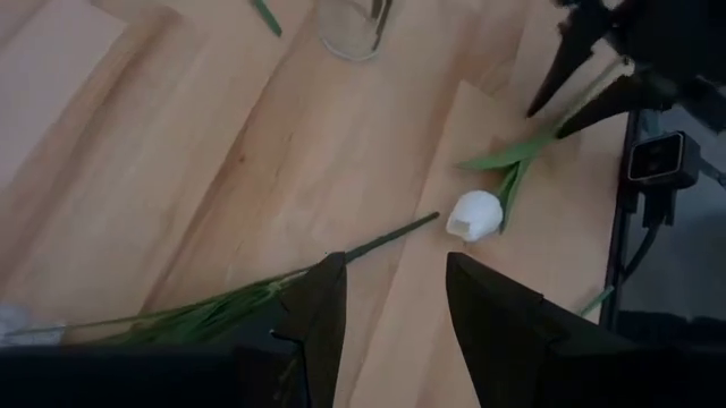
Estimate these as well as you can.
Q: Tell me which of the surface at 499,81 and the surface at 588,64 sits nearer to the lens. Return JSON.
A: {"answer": "surface at 499,81"}
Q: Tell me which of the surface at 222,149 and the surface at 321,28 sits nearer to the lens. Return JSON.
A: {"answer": "surface at 222,149"}
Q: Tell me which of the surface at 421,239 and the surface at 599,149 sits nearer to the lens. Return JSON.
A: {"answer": "surface at 421,239"}
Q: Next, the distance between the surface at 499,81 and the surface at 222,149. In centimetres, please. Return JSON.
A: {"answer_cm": 25.2}
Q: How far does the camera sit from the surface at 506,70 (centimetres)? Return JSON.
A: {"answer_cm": 34.6}
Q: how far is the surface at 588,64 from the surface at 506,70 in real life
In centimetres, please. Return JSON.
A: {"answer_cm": 11.9}
